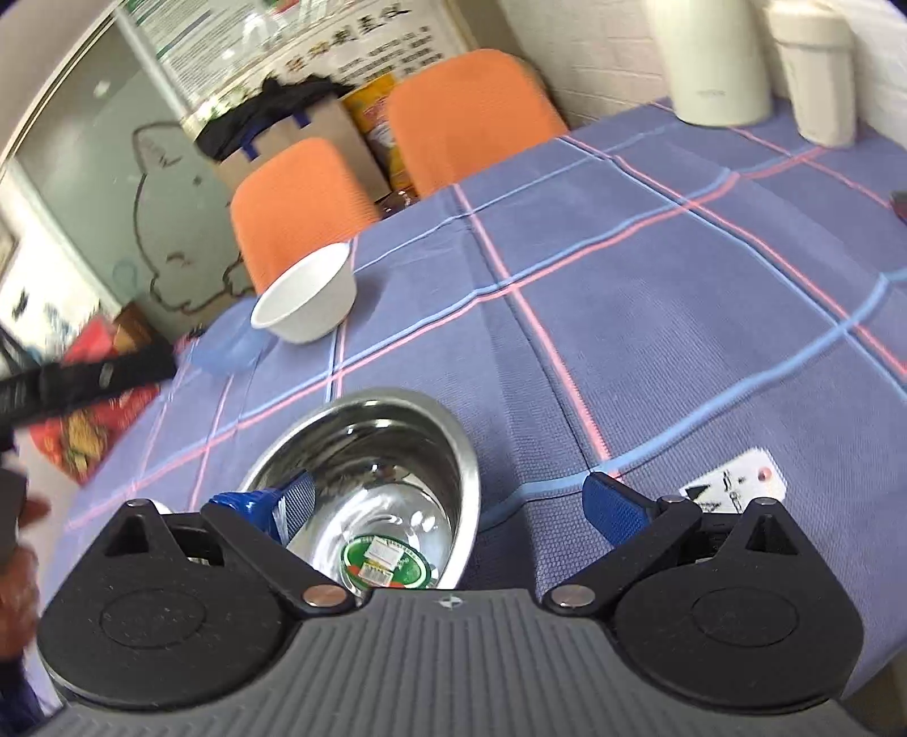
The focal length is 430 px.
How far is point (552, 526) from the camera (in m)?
0.168
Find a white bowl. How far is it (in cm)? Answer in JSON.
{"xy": [310, 300], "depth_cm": 34.0}
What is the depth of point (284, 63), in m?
1.023
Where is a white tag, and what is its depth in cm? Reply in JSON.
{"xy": [725, 490], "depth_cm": 14.0}
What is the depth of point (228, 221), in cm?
137.9
